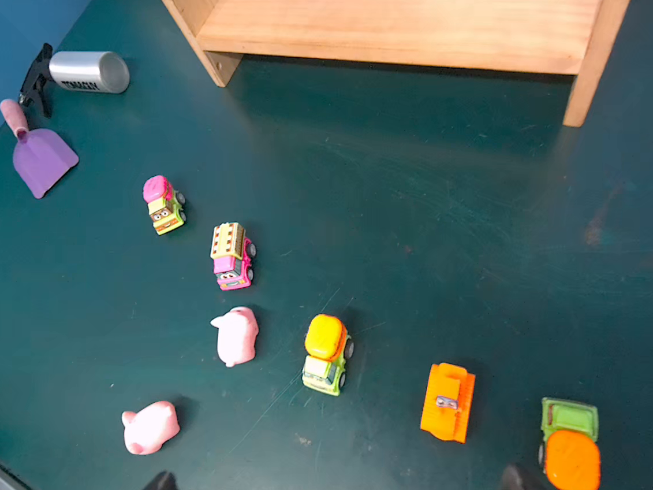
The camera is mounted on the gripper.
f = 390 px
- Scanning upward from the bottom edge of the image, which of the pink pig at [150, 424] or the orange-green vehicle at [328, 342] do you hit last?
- the orange-green vehicle
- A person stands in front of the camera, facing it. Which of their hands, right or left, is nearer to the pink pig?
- right
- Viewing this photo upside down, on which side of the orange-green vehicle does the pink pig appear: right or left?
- right
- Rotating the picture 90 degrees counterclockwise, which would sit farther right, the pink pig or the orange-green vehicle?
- the pink pig
